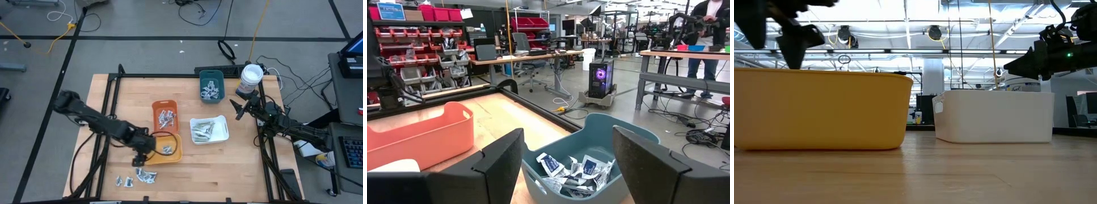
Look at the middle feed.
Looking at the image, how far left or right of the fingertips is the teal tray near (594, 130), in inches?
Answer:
right 3.3
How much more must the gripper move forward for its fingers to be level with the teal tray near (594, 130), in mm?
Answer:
240
